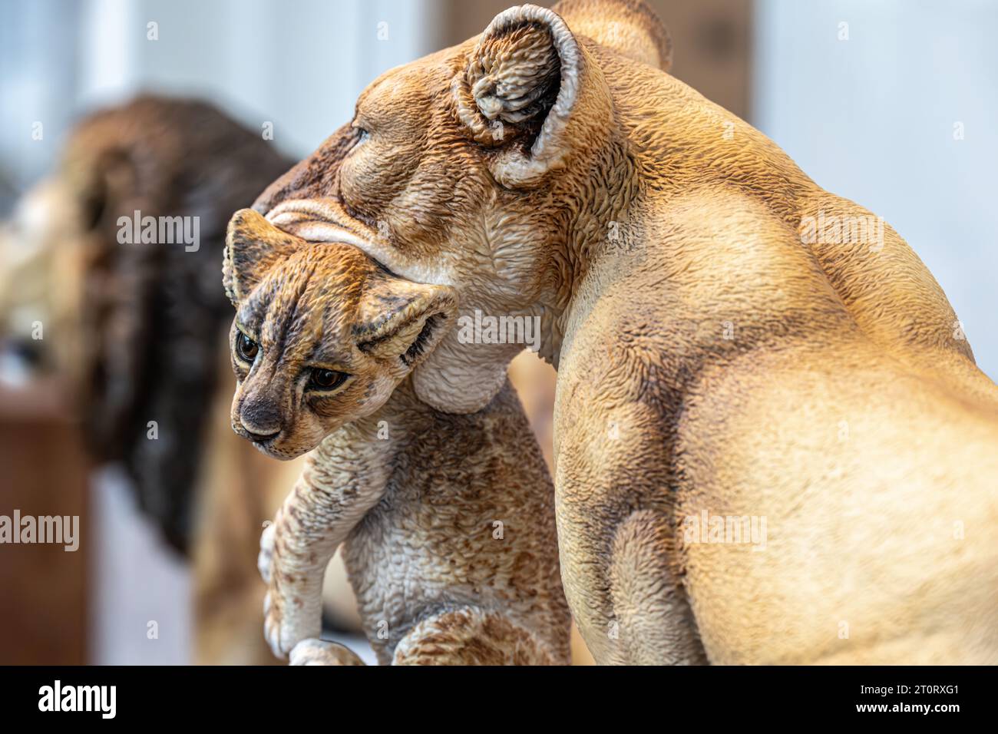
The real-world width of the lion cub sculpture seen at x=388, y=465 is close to 5 cm.
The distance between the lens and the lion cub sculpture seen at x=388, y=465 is 31 cm.
